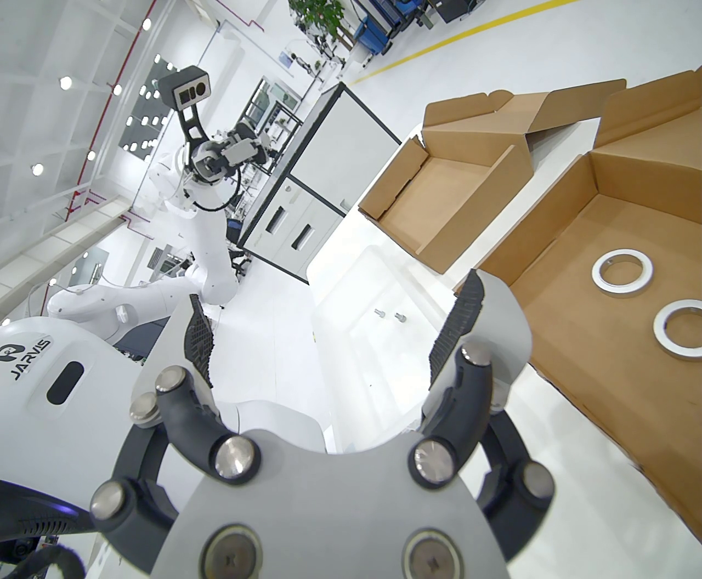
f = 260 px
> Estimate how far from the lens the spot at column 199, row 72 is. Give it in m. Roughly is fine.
0.35m
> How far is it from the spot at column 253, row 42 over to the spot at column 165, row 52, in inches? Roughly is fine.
60in
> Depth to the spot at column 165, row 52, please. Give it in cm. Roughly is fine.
431cm
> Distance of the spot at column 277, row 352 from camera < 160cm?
No
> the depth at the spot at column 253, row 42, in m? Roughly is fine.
4.41m
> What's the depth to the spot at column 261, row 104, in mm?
4701mm
